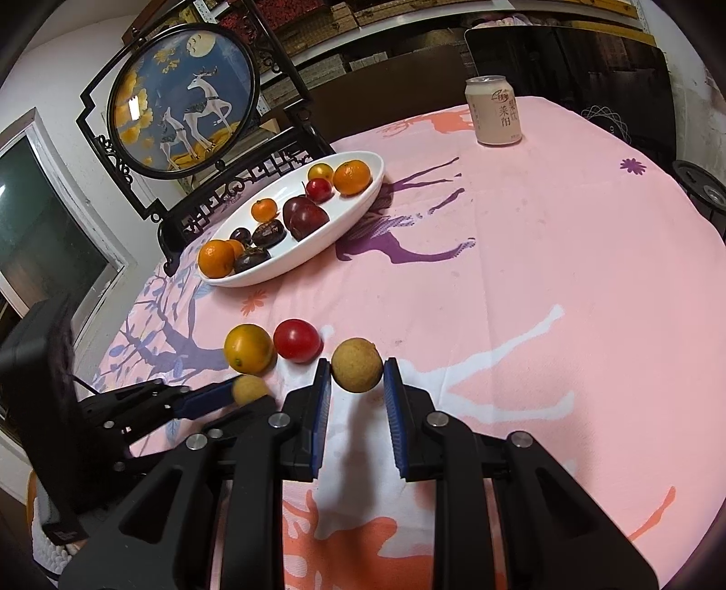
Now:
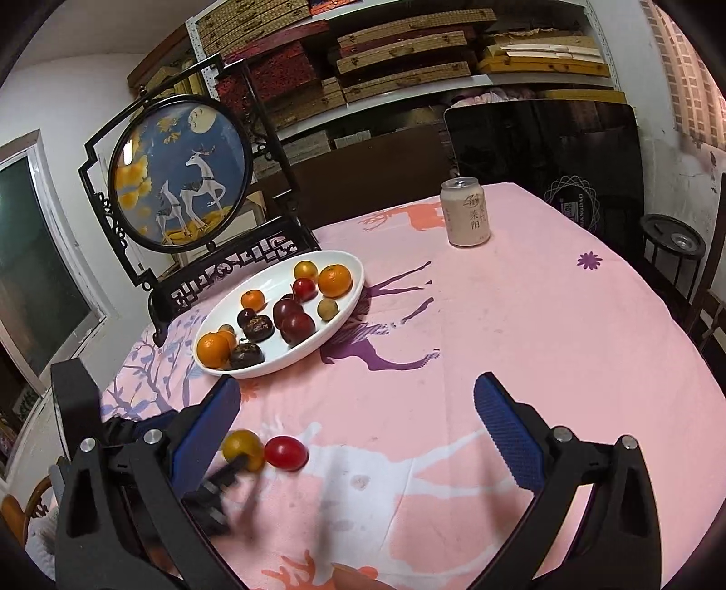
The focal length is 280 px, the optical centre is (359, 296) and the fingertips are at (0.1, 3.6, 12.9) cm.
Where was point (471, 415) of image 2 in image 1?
[516, 314]
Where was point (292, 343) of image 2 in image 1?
[303, 237]
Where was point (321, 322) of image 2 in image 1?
[336, 218]
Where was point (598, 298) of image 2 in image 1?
[643, 198]
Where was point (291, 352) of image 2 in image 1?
[301, 244]
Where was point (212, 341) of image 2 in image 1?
[214, 248]
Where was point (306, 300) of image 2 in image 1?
[322, 201]
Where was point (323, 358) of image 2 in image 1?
[339, 255]
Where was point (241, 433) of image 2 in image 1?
[243, 329]
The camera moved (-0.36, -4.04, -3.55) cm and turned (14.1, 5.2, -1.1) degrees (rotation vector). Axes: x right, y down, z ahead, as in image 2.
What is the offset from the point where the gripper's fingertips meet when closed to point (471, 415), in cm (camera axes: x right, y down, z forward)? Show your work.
Same point in image 1: (516, 314)
Lens distortion: too large to triangulate
Estimated depth ≈ 18.1 cm
Right of the camera ≈ 8.3 cm
Down from the camera ≈ 8.8 cm
From the fingertips = (right, down, depth) − fingertips = (8.3, 8.8, 18.1) − (0.1, 3.6, 12.9) = (8.2, 5.2, 5.2) cm
Between the fingers? no
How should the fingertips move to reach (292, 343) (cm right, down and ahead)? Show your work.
Same point in image 1: (303, 237)
Lens distortion: too large to triangulate
Estimated depth ≈ 28.6 cm
Right of the camera ≈ -7.0 cm
Down from the camera ≈ 4.9 cm
From the fingertips = (right, down, depth) − fingertips = (-7.0, 4.9, 28.6) − (0.1, 3.6, 12.9) = (-7.1, 1.3, 15.7) cm
Between the fingers? no
